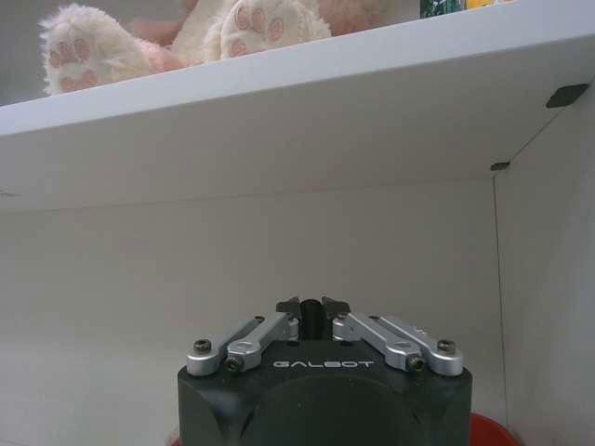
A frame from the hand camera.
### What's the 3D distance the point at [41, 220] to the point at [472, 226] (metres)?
Close to 0.558 metres.

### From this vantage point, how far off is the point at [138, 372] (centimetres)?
The camera is 45.4 centimetres from the point at [138, 372].

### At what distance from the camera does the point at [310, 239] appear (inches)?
I'd say 15.7 inches.

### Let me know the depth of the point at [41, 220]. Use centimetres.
It's about 51.7 centimetres away.

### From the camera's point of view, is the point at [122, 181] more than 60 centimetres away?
no

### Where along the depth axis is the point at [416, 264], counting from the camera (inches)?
The depth is 14.3 inches.

